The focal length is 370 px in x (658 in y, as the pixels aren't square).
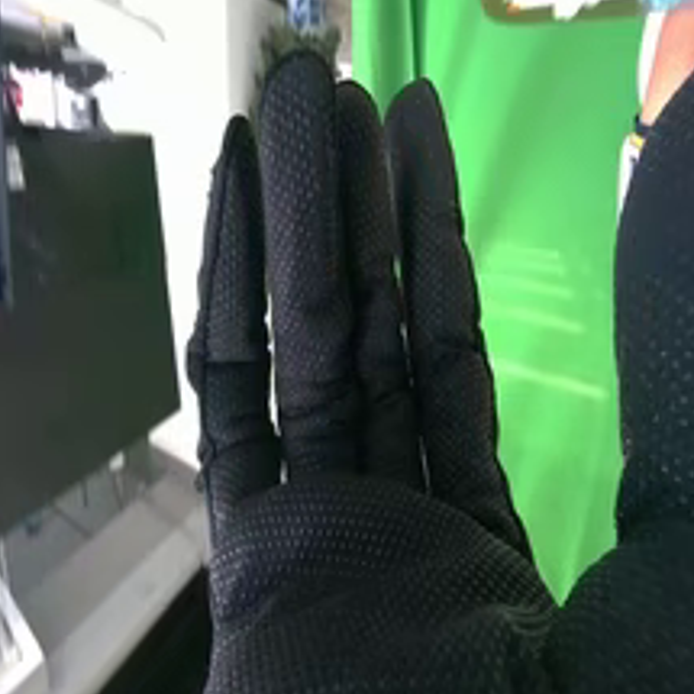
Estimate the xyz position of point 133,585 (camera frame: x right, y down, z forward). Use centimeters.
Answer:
(-101.4, 64.0, 174.4)

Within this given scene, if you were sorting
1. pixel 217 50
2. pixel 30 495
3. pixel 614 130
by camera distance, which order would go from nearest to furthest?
1. pixel 30 495
2. pixel 614 130
3. pixel 217 50

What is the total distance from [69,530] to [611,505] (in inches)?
101.28

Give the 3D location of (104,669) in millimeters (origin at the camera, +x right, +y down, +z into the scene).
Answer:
(-976, 733, 1478)

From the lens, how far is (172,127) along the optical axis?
204.1 cm

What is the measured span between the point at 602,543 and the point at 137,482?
2.41 meters

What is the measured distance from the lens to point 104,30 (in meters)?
0.52

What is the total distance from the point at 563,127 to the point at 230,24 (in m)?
1.54

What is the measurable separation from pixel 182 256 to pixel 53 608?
1.11 metres

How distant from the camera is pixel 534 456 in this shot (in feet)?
4.69

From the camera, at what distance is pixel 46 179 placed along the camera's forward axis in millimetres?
538

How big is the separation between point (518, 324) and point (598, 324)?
0.27 meters

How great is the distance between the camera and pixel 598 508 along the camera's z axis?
136.7 cm

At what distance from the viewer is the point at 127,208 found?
0.63m

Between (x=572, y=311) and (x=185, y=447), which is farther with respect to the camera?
(x=185, y=447)

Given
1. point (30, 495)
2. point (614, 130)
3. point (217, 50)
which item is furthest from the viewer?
point (217, 50)

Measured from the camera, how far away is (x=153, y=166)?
2.204 ft

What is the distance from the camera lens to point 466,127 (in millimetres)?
1399

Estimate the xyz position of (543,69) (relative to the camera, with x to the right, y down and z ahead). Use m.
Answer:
(0.696, -0.552, 1.265)

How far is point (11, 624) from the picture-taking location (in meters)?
1.28

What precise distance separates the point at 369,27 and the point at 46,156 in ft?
4.94

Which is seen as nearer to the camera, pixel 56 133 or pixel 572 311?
pixel 56 133
